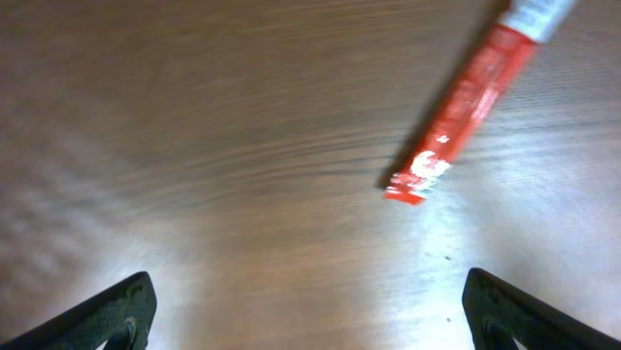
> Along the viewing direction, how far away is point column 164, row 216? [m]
0.227 m.
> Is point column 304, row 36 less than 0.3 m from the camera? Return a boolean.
True
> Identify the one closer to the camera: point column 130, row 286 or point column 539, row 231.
Point column 130, row 286.
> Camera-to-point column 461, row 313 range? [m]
0.317 m.
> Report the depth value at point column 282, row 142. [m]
0.205 m.
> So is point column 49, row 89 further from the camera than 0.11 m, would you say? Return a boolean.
True
